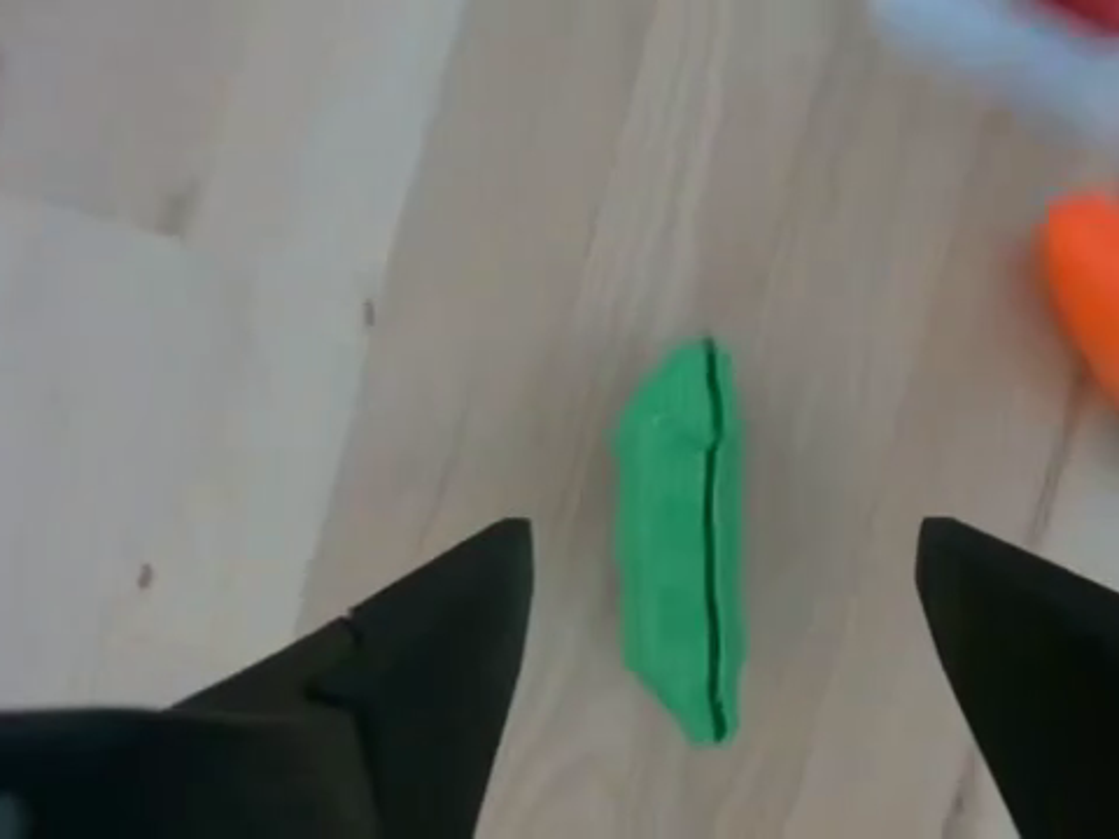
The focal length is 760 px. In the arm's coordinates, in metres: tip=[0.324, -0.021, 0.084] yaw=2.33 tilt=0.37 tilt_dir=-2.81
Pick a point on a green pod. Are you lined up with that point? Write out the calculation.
Green pod: pixel (681, 539)
Where the gripper would land: (658, 501)
Gap right in the image ~ 0.006 m
Gap up in the image ~ -0.008 m
Image right, in the arm's axes = (cos(yaw), sin(yaw)) = (cos(2.33), sin(2.33)) = (-0.688, 0.725)
Image up, in the arm's axes = (-sin(yaw), cos(yaw)) = (-0.725, -0.688)
Move = gap right * image right + gap up * image up = 0.006 * (-0.688, 0.725) + (-0.008) * (-0.725, -0.688) = (0.002, 0.010) m
Target = tip + move = (0.324, -0.021) + (0.002, 0.010) = (0.326, -0.011) m
Distance to move = sqrt(0.002**2 + 0.010**2) = 0.010 m
Lined up (within 0.02 m)? 0.010 < 0.02, so yes
